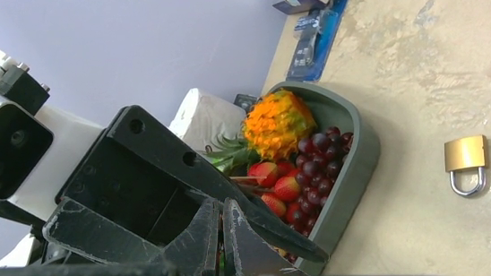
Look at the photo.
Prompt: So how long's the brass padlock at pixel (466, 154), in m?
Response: 0.058 m

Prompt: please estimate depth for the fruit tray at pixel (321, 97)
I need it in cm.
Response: 49.7 cm

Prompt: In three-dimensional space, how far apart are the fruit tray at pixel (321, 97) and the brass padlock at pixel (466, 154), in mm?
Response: 206 mm

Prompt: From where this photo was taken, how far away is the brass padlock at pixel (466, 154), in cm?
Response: 33.7 cm

